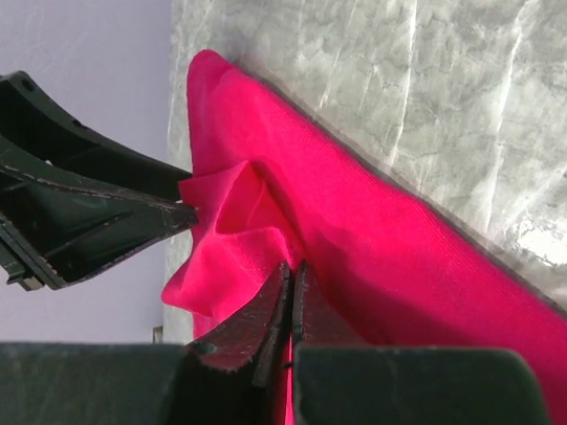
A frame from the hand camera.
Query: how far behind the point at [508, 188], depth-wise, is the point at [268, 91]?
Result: Close to 9.8 centimeters.
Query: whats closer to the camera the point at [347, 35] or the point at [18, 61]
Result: Should be the point at [347, 35].
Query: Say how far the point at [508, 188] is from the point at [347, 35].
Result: About 8.0 centimeters.
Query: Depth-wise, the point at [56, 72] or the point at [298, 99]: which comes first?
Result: The point at [298, 99] is in front.
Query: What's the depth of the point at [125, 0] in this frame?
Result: 41.3 centimeters.
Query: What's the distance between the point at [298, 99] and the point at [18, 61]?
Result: It comes to 36.1 centimeters.
